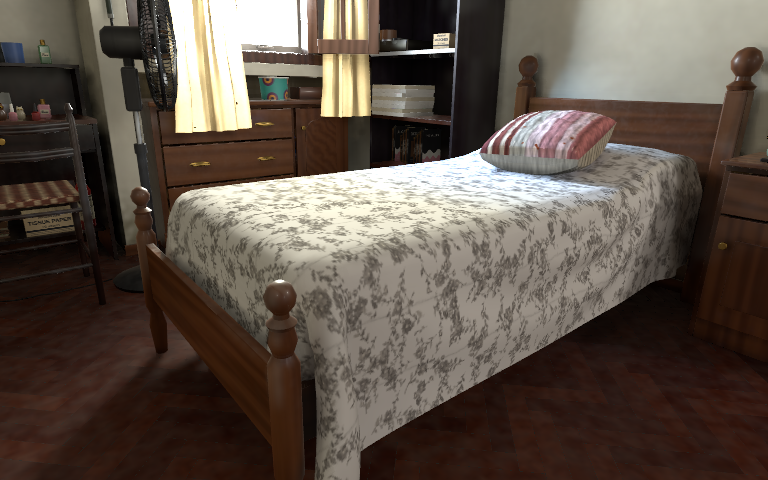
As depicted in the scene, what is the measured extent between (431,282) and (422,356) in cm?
16.9

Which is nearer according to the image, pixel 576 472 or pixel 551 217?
pixel 576 472

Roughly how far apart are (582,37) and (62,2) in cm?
250.0

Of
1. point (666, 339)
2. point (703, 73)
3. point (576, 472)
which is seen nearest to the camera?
point (576, 472)

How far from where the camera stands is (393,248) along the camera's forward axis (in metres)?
0.982

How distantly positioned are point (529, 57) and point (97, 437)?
2.335 m

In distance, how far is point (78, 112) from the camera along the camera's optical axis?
2455mm

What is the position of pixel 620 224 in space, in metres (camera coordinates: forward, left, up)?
(1.484, -0.722, 0.047)

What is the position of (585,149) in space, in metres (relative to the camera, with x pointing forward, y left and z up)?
(1.643, -0.681, 0.306)

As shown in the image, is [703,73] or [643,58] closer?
[703,73]

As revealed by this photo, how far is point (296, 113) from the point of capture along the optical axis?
2.788 m

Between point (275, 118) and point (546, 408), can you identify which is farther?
point (275, 118)

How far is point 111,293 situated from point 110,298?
5.4 centimetres

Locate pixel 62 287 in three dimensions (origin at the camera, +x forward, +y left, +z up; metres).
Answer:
(2.082, 1.377, -0.203)

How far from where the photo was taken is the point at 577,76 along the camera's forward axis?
2328mm

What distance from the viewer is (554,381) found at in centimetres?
147.6

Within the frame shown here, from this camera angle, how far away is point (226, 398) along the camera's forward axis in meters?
1.372

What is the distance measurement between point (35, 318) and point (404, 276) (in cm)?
159.2

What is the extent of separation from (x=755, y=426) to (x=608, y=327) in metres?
0.567

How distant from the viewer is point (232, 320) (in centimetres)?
101.0

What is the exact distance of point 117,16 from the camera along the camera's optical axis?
7.200 ft

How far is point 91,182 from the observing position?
2.537 metres

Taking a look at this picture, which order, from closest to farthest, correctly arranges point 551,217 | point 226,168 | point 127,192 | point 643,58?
point 551,217
point 643,58
point 127,192
point 226,168
